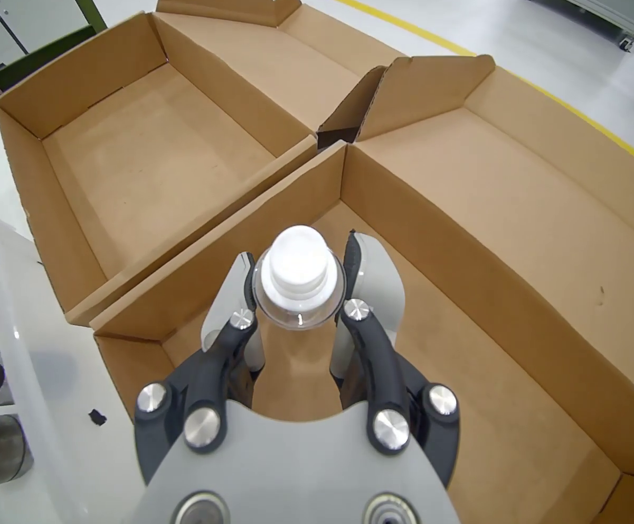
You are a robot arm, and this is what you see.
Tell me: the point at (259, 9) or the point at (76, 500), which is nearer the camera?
the point at (76, 500)
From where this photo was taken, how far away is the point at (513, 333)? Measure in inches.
6.9 inches
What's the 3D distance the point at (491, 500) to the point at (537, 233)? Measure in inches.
7.3 inches
